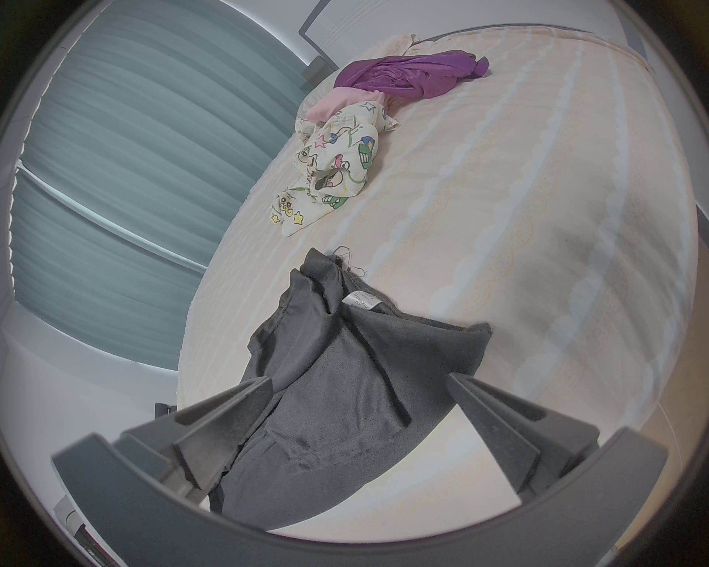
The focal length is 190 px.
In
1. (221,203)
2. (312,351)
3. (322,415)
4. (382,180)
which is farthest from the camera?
(221,203)

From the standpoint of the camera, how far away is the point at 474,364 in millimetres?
92

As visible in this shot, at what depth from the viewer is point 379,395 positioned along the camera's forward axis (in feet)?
0.408

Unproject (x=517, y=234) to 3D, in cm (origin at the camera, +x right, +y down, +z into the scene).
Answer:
(11.7, -3.5, 10.9)

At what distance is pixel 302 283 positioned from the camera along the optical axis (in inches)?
8.98

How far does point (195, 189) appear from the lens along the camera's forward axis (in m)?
1.075

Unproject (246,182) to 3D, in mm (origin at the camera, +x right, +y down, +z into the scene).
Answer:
(-831, -776, 1253)

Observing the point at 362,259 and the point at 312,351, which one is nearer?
the point at 312,351

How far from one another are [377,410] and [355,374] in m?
0.033

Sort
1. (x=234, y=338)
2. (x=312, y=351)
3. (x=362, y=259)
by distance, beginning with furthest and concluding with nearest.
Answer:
1. (x=234, y=338)
2. (x=362, y=259)
3. (x=312, y=351)

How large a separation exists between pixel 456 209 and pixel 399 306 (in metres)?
0.100

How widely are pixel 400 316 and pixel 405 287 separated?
2.6 centimetres

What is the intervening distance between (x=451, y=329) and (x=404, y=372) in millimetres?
43

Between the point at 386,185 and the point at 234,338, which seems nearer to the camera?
the point at 386,185

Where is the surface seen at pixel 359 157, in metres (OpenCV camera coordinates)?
(0.006, -0.155, 0.211)

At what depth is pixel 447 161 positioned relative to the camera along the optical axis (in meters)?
0.173

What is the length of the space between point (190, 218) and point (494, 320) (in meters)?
1.799

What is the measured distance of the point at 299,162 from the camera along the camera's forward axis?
31.7 cm

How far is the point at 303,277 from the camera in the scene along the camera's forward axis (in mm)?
227

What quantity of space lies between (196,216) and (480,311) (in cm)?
177.4

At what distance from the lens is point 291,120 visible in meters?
1.152

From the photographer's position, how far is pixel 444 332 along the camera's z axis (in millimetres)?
109
